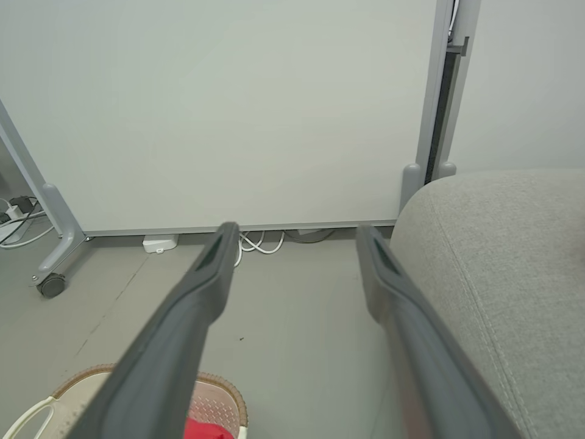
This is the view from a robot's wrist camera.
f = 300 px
Q1. Give the depth of the surface at (x=550, y=349) relative to the camera. Report lengths in inches. Leave out the unit.
A1. 7.8

Q2. Give the depth of the surface at (x=496, y=338) relative to the camera. Report lengths in inches. Leave out the unit.
A2. 8.8

Q3. Give the depth of the surface at (x=287, y=297) relative to the camera. Report lengths in inches. Leave out the unit.
A3. 28.0

Q4. Give the depth of the surface at (x=287, y=117) relative to the camera. Report lengths in inches. Leave out the unit.
A4. 25.5

Q5. Give the depth of the surface at (x=175, y=301) relative to the camera. Report lengths in inches. Leave out the unit.
A5. 3.0

Q6. Give the depth of the surface at (x=428, y=165) relative to the camera. Report lengths in inches. Leave out the unit.
A6. 27.3

